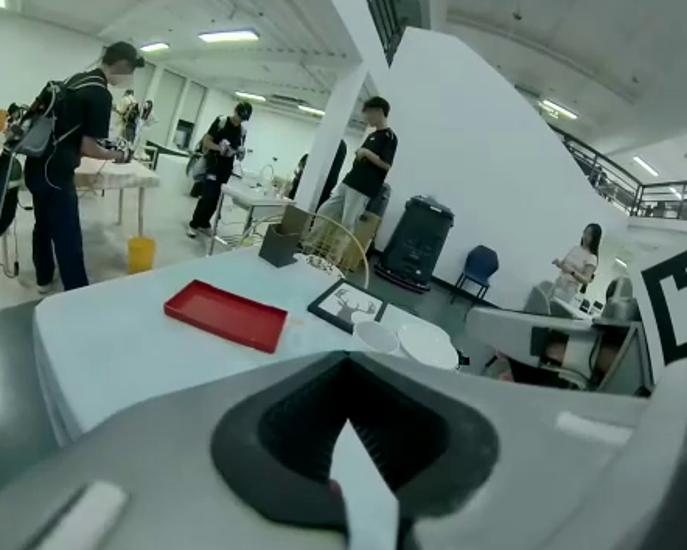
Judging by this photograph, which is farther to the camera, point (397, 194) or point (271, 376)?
point (397, 194)

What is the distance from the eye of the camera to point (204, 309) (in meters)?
0.378

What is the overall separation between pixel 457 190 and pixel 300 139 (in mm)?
3482

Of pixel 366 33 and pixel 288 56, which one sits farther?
pixel 288 56

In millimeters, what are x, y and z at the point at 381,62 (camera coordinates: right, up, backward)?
(509, 2712, -2263)

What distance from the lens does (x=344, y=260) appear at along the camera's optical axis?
253.7cm

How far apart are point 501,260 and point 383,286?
1777mm

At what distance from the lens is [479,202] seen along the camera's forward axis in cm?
272.8

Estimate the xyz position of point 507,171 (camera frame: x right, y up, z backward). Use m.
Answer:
(2.185, 1.293, -2.529)

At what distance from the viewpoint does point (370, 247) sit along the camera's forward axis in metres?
3.092

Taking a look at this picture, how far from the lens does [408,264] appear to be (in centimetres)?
259.9

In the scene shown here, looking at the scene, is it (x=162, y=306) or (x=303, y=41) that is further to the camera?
(x=303, y=41)

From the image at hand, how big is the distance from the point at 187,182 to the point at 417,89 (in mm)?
3812

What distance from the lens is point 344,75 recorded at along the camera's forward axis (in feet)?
6.834

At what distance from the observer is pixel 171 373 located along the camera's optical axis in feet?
0.840

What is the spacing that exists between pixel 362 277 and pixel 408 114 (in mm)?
2257

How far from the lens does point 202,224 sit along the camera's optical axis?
95.86 inches

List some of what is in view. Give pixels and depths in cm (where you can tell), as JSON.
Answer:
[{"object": "tray", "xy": [227, 316], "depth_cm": 39.1}, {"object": "cup", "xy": [376, 336]}]
